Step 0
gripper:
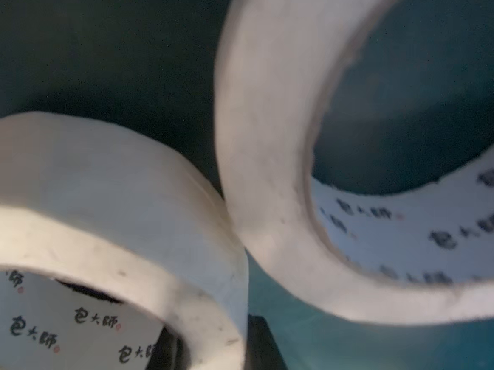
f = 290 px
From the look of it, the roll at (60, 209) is 5.6 cm from the camera.
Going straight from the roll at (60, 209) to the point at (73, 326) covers 8.7 cm.
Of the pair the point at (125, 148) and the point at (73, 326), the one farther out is the point at (73, 326).
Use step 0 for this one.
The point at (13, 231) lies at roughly 5.5 cm from the camera.
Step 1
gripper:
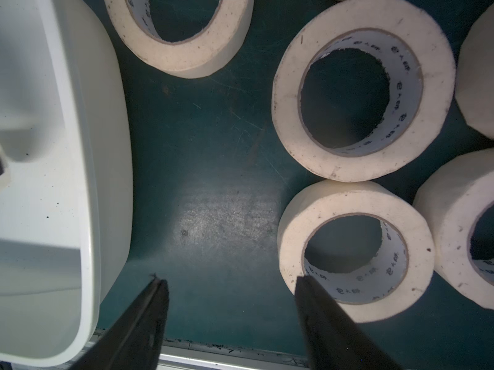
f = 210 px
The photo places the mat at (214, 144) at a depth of 20.4 cm.
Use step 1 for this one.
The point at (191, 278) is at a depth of 24.3 cm.
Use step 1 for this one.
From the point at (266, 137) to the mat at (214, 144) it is 5.2 cm.
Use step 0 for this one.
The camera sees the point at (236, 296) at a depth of 8.0 cm.
